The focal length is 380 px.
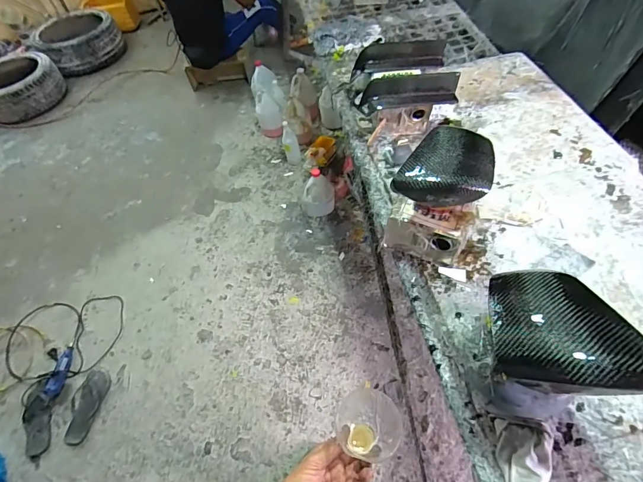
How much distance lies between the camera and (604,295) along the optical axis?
2.485ft

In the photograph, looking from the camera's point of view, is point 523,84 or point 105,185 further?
point 105,185

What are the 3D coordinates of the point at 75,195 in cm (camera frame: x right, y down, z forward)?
(-134.8, -24.8, 210.7)

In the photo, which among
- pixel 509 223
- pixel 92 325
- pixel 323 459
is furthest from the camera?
pixel 92 325

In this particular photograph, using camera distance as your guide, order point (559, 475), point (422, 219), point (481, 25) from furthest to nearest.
point (481, 25)
point (422, 219)
point (559, 475)

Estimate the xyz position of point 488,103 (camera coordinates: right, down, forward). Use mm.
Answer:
(505, -418, 1166)

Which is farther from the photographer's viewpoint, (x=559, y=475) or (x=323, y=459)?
(x=559, y=475)

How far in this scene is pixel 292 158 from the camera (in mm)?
2094

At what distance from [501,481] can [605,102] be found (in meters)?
1.714

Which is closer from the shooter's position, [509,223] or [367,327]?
[509,223]

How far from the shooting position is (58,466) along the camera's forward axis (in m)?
1.348

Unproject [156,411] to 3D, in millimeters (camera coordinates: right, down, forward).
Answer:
(-612, 633, 1429)

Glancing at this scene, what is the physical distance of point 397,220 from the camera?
0.797 m

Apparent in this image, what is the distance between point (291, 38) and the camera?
2610 millimetres

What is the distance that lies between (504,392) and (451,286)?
265 mm

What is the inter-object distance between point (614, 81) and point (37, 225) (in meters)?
2.737

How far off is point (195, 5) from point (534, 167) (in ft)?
7.123

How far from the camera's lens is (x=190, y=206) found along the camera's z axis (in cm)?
201.2

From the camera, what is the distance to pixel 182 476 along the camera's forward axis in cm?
130.2

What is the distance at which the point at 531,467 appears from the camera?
0.576 m

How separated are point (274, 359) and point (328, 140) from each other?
113.6 centimetres

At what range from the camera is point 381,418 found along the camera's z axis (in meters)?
1.335

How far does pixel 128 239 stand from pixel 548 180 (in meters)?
1.828
